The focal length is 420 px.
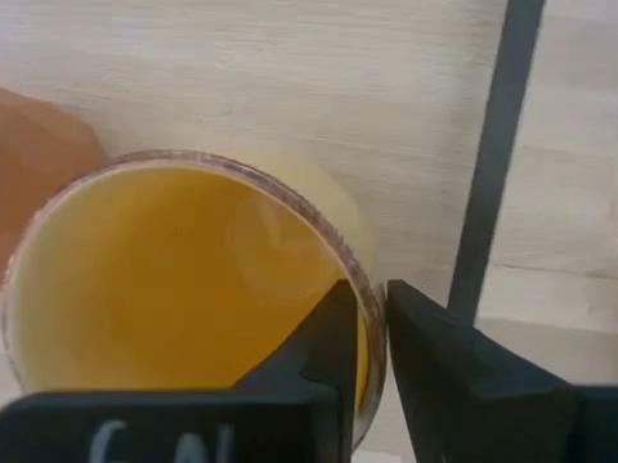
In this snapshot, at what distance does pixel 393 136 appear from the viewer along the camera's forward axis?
32.0cm

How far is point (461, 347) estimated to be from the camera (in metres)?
0.068

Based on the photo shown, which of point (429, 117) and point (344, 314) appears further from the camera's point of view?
point (429, 117)

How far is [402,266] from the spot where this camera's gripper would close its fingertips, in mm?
235

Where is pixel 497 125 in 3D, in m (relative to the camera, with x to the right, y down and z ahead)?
(0.066, -0.037, 0.144)

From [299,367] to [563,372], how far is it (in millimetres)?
360

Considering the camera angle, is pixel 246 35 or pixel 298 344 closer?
pixel 298 344

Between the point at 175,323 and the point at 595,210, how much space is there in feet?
1.045

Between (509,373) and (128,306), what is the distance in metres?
0.116

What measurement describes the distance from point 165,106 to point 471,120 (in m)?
0.236

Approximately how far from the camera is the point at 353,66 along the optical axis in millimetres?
315

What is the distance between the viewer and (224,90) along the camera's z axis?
1.076ft

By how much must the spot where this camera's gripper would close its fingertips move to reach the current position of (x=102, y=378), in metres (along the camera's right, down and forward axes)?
(-0.076, 0.023, 0.014)

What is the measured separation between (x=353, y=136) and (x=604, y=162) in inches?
7.59

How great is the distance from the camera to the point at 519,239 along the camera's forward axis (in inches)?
12.68

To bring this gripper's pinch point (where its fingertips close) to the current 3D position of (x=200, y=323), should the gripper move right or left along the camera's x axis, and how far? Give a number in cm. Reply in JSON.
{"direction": "left", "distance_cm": 5.6}

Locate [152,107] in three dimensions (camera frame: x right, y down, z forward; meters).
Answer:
(-0.121, -0.097, 0.336)

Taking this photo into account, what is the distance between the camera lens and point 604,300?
1.057 ft

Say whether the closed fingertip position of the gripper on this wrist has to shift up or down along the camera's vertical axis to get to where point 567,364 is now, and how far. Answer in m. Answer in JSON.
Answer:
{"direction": "down", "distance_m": 0.092}

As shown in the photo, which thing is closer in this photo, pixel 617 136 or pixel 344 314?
pixel 344 314

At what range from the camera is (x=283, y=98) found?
0.324 metres

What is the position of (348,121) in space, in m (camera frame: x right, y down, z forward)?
(0.030, -0.084, 0.322)

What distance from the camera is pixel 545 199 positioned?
1.033 feet

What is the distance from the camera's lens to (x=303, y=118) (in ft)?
1.068

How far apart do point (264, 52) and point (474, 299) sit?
0.249 meters
